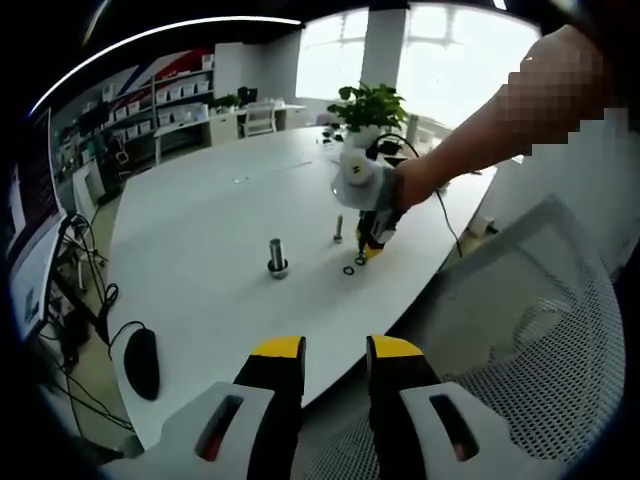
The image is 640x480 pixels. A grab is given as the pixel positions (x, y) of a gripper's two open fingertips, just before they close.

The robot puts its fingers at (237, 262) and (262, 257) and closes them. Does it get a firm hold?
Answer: No

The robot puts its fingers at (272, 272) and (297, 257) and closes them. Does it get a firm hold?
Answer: No

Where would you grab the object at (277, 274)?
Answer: [[262, 258], [292, 255]]

